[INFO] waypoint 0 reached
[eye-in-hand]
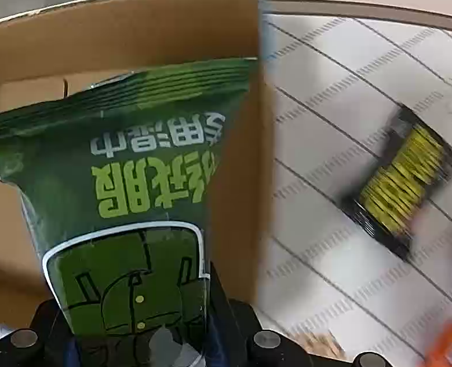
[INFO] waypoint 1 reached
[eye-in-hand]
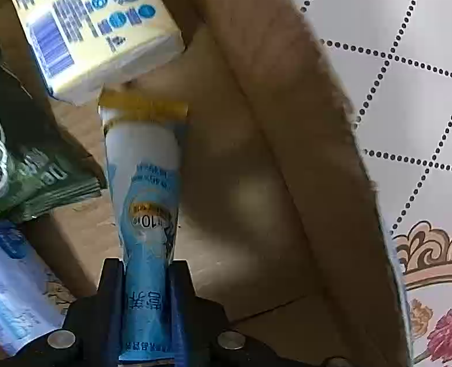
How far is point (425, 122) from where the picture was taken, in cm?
Roughly 18.9 cm.

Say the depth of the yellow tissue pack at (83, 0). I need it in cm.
Roughly 12.5 cm.

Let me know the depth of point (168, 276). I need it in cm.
Roughly 11.7 cm.

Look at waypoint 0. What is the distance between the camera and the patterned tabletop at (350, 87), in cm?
Roughly 30.8 cm.

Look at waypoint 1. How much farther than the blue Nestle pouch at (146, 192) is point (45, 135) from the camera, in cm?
Roughly 3.9 cm.

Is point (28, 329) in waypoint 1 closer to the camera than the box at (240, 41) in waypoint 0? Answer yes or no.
Yes.

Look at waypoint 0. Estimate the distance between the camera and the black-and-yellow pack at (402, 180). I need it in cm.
Roughly 27.6 cm.

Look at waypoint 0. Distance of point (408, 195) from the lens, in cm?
Roughly 27.3 cm.

